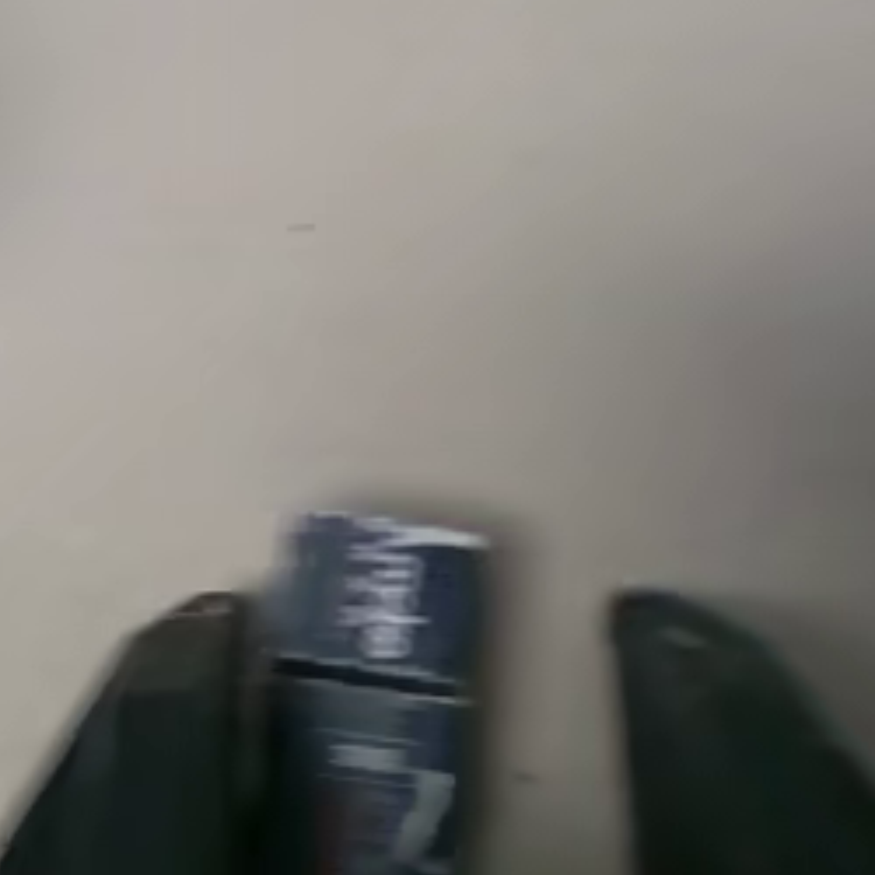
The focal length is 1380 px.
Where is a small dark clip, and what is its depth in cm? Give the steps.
Pixel: (372, 782)
Opposite edges: (263, 785), (472, 802)
Size in pixels = √((472 − 263)² + (802 − 785)²) = 210 px
Real size ≈ 1.7 cm
Depth = focal length × real size / size in pixels = 1380 × 1.7 / 210 = 11.2 cm
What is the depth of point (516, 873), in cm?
12.1
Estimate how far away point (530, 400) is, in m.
0.125
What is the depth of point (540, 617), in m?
0.123
